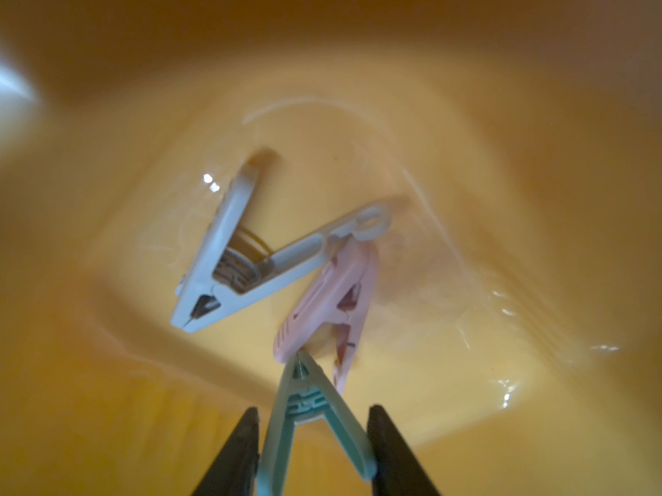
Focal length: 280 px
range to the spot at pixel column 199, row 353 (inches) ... 4.9
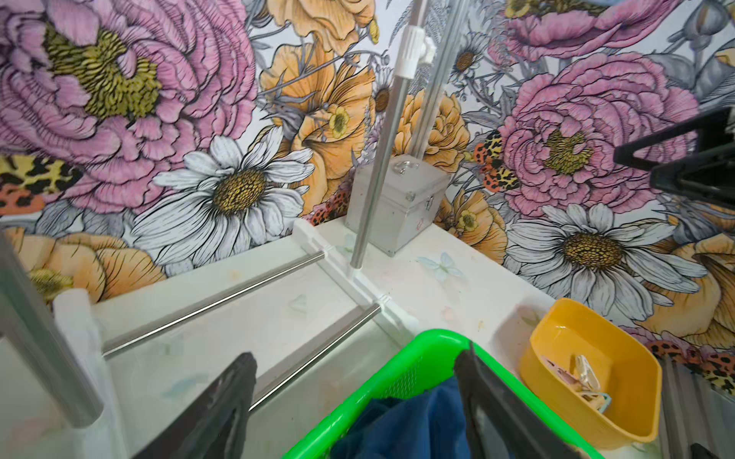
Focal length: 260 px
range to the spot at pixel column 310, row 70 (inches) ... 18.9
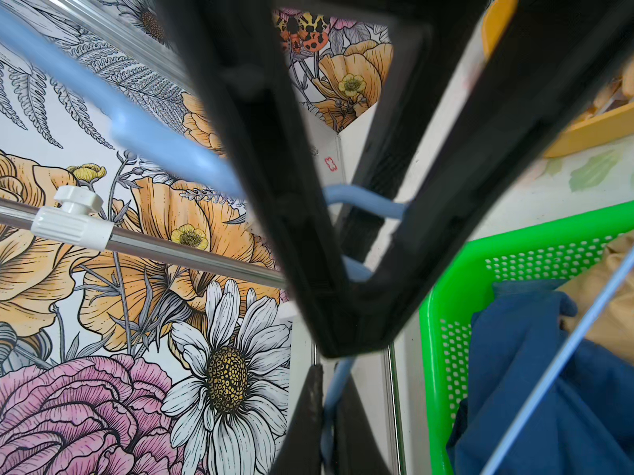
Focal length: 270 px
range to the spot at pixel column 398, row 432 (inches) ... 13.2
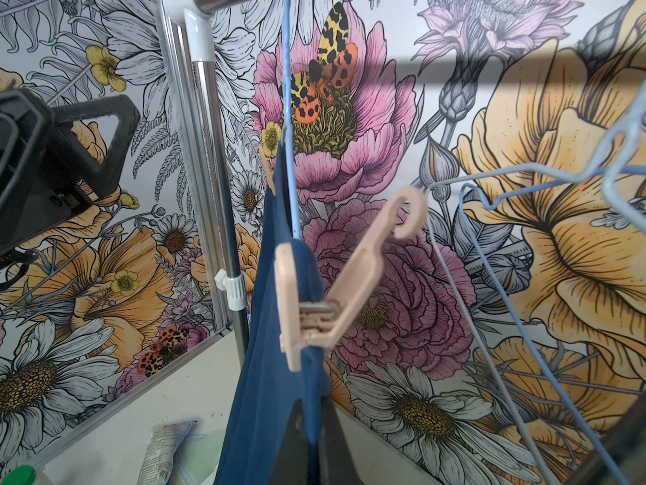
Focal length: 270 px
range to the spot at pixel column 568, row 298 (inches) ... 12.7
